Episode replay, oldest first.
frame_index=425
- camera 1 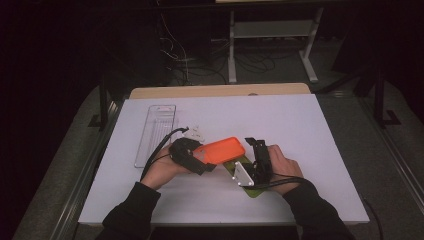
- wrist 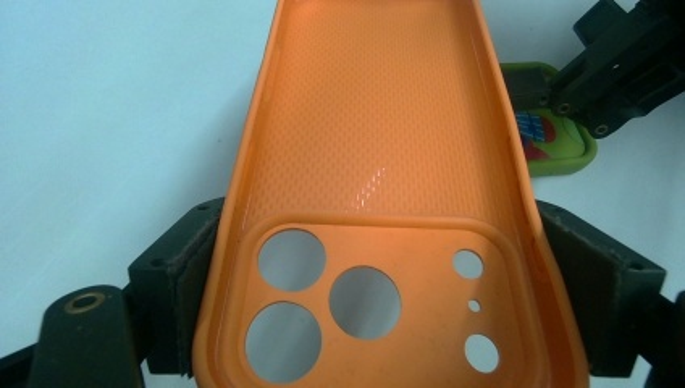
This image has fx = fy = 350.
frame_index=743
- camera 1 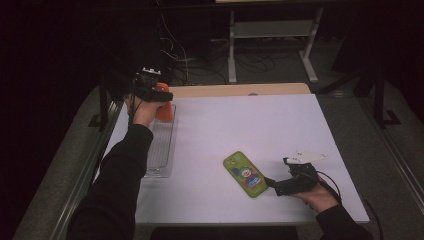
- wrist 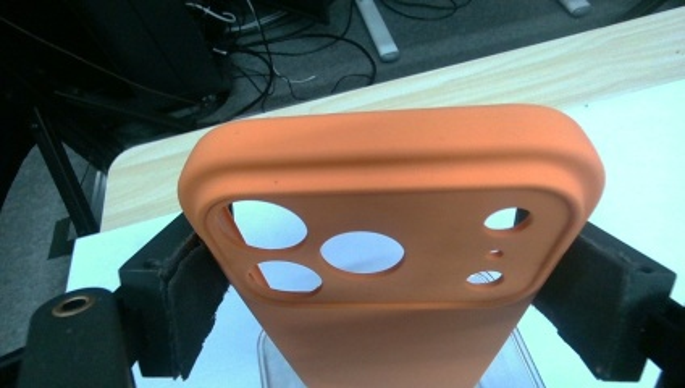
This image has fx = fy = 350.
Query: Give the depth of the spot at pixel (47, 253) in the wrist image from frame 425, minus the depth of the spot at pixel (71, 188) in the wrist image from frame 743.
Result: -795 mm.
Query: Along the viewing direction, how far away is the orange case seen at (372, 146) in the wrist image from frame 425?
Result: 98 mm.
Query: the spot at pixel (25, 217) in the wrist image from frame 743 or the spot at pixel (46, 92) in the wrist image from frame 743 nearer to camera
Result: The spot at pixel (46, 92) in the wrist image from frame 743.
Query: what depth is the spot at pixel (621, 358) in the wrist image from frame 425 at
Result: 62 mm.
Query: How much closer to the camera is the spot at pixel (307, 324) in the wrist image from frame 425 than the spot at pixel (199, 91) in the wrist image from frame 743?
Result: 1047 mm.
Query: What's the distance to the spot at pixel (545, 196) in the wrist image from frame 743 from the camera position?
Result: 56 mm.
